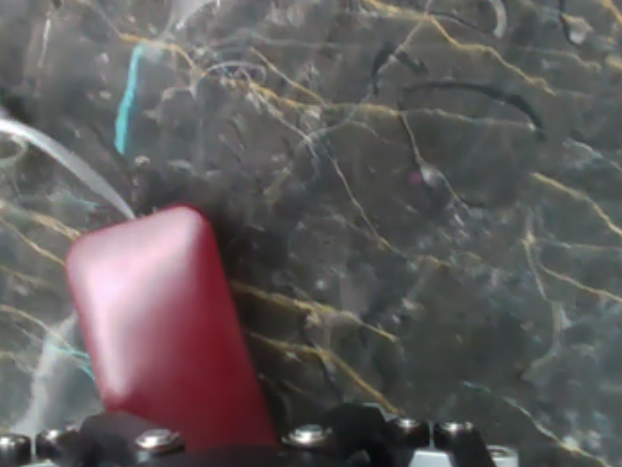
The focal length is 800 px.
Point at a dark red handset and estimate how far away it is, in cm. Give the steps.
Pixel: (164, 344)
Endpoints: (92, 365), (237, 320)
Apparent span = sqrt((237 - 92)**2 + (365 - 320)**2) = 152 px
Physical span ~ 4.6 cm
Distance = focal length * physical span / apparent span = 800 * 4.6 / 152 = 24.2 cm
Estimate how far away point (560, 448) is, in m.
0.28
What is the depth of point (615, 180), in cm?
25.3
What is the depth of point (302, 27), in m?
0.24
